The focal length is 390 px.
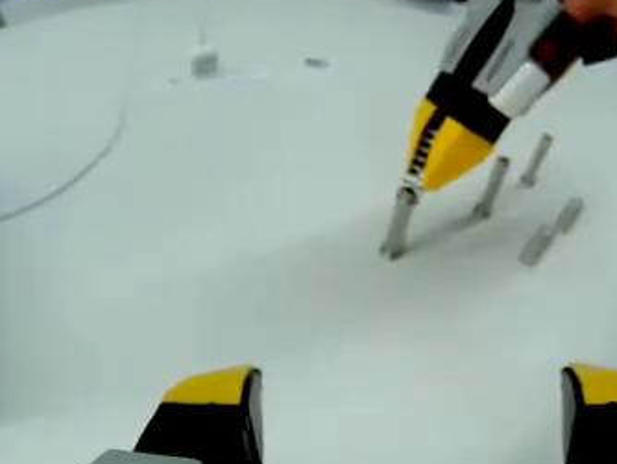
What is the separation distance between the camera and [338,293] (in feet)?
0.836

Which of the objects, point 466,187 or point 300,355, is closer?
point 300,355

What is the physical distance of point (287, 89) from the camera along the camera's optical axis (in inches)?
18.30

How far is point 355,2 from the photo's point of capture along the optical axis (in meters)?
0.927

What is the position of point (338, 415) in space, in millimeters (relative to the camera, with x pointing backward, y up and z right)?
(-196, -99, 12)

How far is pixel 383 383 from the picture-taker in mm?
209

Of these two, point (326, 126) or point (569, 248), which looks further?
point (326, 126)

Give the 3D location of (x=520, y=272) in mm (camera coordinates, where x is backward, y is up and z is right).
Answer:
(-272, -35, 161)

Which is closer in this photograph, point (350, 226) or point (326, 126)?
point (350, 226)

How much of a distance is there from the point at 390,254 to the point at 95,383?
0.217 m

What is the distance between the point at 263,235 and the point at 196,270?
0.057 m

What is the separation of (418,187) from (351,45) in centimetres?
48.5

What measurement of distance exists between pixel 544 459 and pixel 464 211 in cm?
21.8

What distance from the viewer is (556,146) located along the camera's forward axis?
0.432 meters

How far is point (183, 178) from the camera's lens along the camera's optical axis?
32.7cm

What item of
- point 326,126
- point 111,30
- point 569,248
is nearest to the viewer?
point 569,248

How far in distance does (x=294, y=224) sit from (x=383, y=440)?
0.553ft

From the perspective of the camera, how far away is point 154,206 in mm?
299

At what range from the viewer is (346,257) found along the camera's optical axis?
0.911 feet

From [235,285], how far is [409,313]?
4.48 inches

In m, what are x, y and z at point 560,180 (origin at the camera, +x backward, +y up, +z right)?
(-0.373, 0.055, 0.281)

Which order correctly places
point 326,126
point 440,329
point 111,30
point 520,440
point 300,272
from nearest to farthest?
point 520,440, point 440,329, point 300,272, point 326,126, point 111,30

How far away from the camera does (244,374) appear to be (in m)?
0.108
